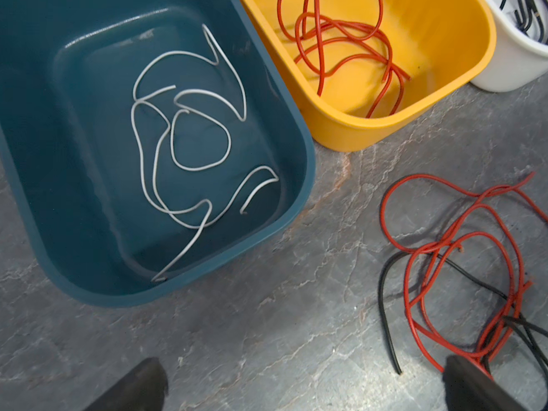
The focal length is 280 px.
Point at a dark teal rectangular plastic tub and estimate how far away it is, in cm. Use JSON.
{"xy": [64, 31], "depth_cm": 23.2}
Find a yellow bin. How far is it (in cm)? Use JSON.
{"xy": [437, 28], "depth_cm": 25.2}
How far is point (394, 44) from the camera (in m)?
0.28
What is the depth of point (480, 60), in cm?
20.5
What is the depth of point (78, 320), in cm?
20.3
